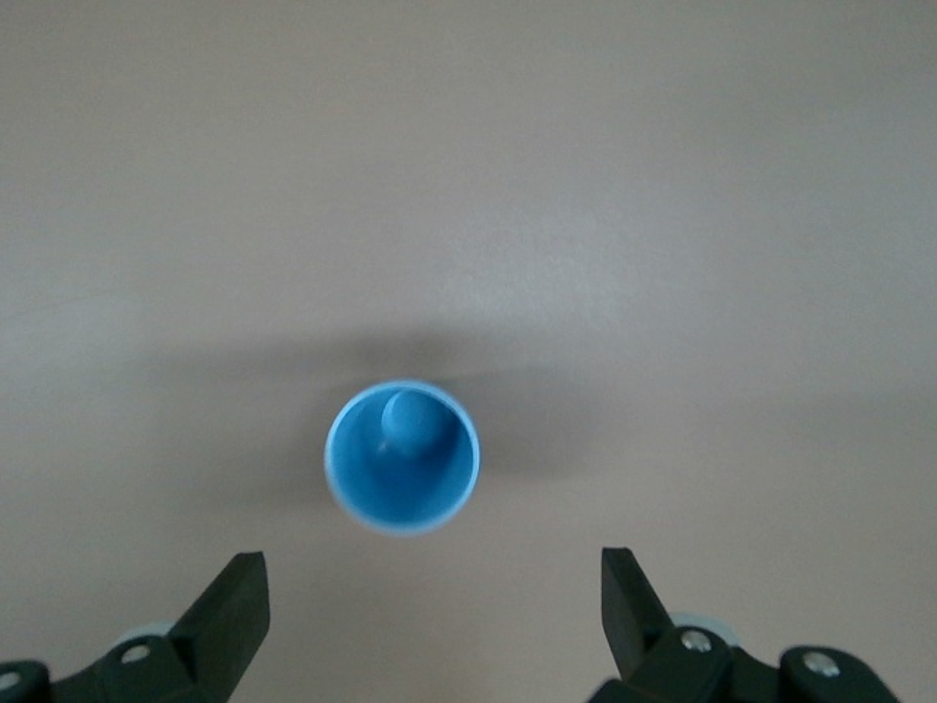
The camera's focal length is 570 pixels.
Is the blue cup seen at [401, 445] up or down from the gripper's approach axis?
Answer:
Down.
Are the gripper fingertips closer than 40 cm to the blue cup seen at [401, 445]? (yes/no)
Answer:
Yes.
